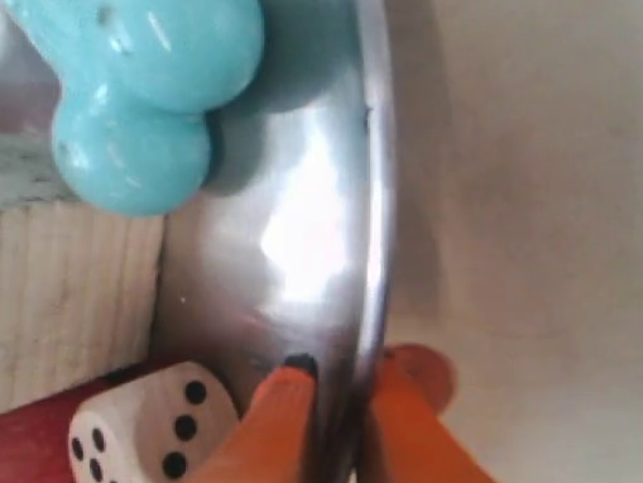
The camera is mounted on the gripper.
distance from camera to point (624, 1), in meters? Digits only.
0.114
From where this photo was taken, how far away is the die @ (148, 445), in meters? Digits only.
0.124
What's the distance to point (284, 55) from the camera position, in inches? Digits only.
4.4
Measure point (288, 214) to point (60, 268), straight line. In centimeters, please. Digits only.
4.7
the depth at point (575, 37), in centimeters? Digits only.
12.0
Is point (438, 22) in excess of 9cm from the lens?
Yep.
